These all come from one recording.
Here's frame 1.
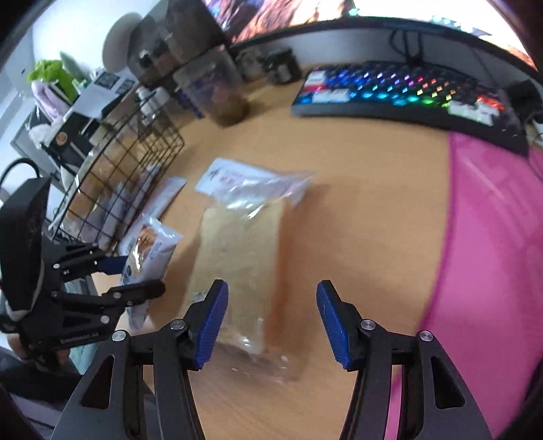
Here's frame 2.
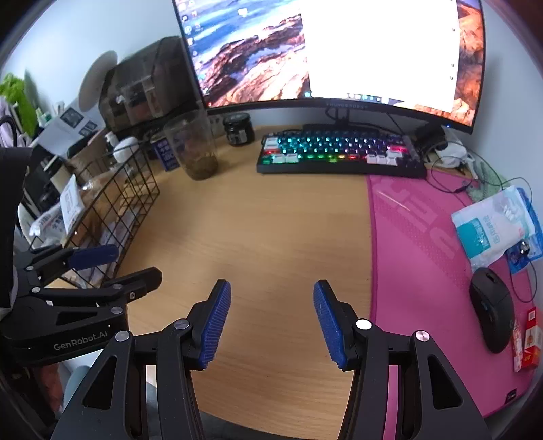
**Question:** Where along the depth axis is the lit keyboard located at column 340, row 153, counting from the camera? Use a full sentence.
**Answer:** Seen from the camera, the lit keyboard located at column 340, row 153 lies at a depth of 33.7 cm.

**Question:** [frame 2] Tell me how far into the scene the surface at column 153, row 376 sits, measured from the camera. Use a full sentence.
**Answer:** The surface at column 153, row 376 lies at roughly 16.8 cm from the camera.

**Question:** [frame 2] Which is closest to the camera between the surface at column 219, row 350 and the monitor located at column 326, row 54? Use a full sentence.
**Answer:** Comparing how far the surface at column 219, row 350 and the monitor located at column 326, row 54 are from the camera, the nearer is the surface at column 219, row 350.

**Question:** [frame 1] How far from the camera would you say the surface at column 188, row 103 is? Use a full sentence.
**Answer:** The distance from the camera to the surface at column 188, row 103 is 33.7 cm.

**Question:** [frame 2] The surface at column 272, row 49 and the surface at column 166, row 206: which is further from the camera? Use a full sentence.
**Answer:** Out of the surface at column 272, row 49 and the surface at column 166, row 206, the one further from the camera is the surface at column 166, row 206.

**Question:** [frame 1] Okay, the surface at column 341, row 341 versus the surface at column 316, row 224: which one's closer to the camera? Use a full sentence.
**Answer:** Out of the surface at column 341, row 341 and the surface at column 316, row 224, closest to the camera is the surface at column 341, row 341.

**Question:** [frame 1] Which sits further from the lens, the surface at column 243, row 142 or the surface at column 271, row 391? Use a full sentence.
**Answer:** Of the surface at column 271, row 391 and the surface at column 243, row 142, the one with the larger depth is the surface at column 243, row 142.

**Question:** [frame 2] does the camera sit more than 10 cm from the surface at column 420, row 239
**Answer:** yes

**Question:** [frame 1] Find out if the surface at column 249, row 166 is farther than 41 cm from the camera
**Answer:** no

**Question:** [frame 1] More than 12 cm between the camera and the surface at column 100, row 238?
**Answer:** yes

